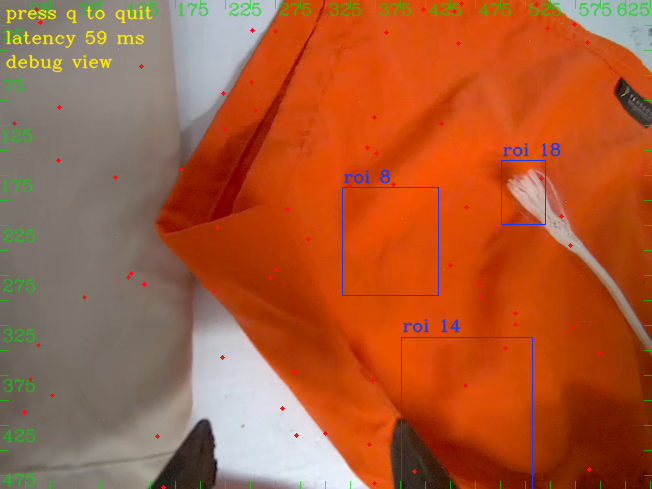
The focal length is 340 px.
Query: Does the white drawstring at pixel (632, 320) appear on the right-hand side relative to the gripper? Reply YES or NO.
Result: YES
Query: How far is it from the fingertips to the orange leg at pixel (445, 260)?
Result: Estimated at 121 mm.
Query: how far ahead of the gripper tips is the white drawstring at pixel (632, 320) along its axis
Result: 99 mm or so.
